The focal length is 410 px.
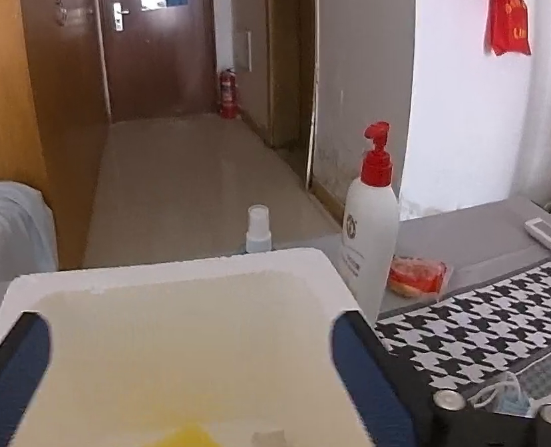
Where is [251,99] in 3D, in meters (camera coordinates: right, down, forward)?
(-0.178, -1.011, 3.249)

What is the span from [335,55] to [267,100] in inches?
43.02

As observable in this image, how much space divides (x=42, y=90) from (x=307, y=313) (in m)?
1.36

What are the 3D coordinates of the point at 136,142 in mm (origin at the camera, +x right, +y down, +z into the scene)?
(-1087, -642, 3066)

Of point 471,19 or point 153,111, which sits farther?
point 153,111

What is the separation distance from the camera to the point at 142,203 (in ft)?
7.18

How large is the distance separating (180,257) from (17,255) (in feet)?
2.80

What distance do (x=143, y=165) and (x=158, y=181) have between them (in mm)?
300

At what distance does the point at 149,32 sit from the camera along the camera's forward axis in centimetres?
325.4

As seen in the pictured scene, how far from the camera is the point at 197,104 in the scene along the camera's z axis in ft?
12.25

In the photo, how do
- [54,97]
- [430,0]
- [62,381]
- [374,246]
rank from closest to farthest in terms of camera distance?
1. [62,381]
2. [374,246]
3. [430,0]
4. [54,97]

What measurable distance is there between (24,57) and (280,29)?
1.92 meters

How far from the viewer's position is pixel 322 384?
8.01 inches

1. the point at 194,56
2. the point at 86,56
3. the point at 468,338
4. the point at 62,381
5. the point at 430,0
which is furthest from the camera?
the point at 194,56

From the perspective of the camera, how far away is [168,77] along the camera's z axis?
3.51m

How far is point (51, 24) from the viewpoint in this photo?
4.360 feet

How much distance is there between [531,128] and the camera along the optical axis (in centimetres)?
165.9

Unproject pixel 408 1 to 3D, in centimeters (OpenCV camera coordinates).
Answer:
(50.6, -75.4, 123.9)

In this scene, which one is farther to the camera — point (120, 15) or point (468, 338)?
point (120, 15)

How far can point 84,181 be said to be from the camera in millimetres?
1919

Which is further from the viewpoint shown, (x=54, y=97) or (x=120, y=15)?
(x=120, y=15)

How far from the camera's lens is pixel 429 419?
2.88 inches

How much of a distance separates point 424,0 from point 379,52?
0.32 m
